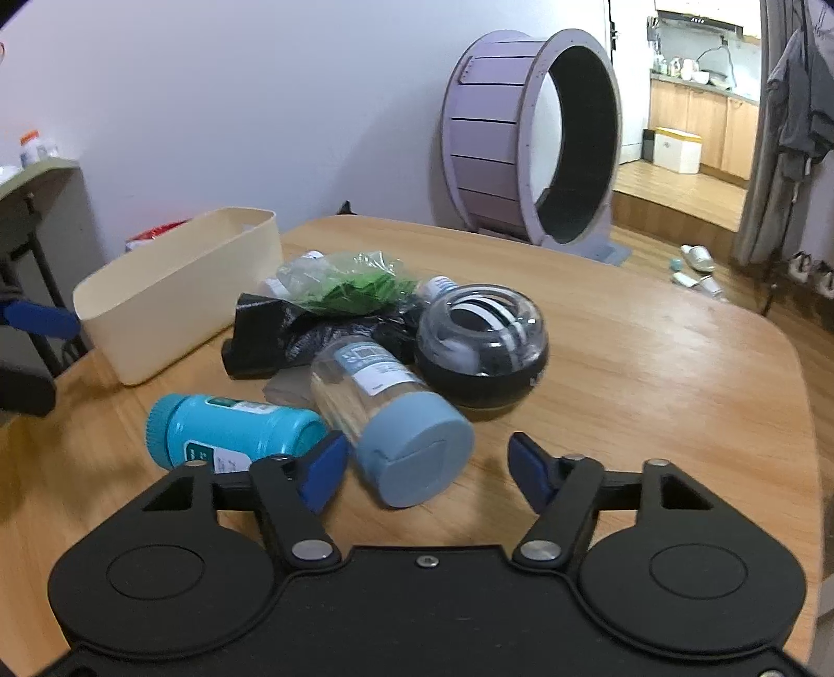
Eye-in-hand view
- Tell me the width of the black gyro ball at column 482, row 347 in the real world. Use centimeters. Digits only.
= 6.8
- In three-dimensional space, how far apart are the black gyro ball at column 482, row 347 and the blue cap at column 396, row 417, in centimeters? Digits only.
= 5.7
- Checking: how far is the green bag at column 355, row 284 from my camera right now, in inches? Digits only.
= 9.1
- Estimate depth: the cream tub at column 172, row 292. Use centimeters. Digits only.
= 24.7
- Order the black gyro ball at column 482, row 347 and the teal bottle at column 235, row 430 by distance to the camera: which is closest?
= teal bottle
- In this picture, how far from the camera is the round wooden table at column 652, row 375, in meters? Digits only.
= 0.223
